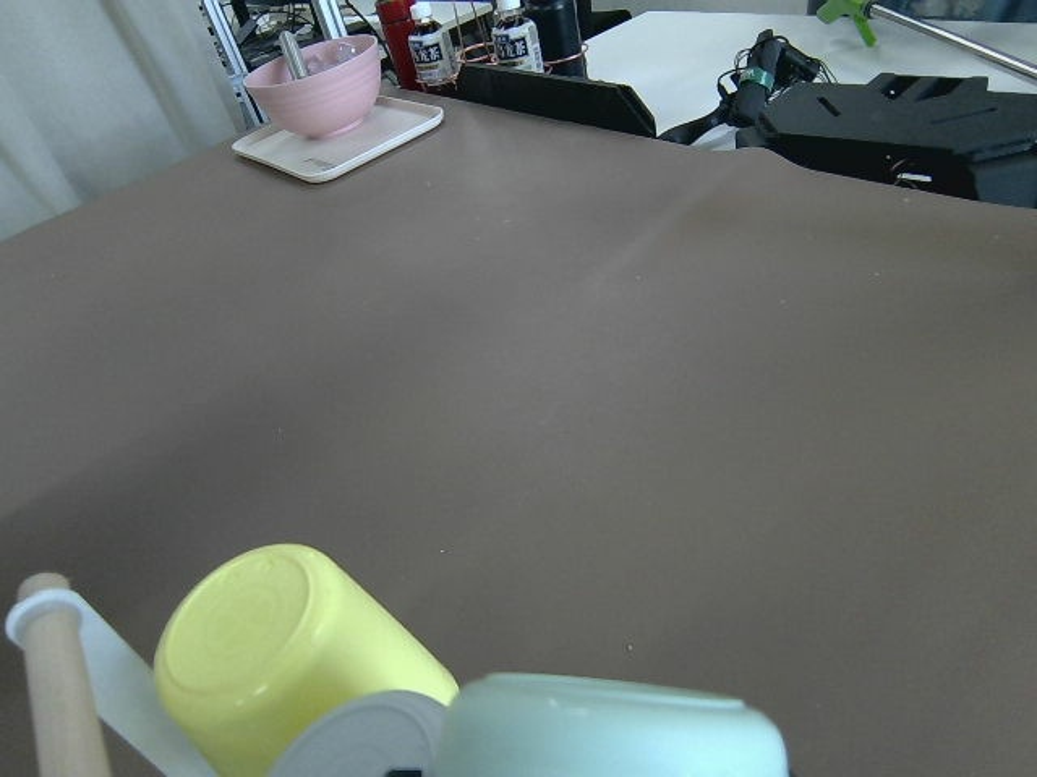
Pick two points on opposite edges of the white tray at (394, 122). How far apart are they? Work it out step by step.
Actual size ≈ 26.0 cm
Edge pixels: (261, 162), (441, 115)
Apparent size = √((441 − 261)² + (162 − 115)²) = 186 px
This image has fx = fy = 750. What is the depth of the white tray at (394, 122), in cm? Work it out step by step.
Depth = focal length × actual size / apparent size = 750 × 26.0 / 186 = 104.8 cm
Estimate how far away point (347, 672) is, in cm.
20.3
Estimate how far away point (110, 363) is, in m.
0.701
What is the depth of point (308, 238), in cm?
82.1
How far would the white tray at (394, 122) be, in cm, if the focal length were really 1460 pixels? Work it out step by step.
Depth = focal length × actual size / apparent size = 1460 × 26.0 / 186 = 204.1 cm
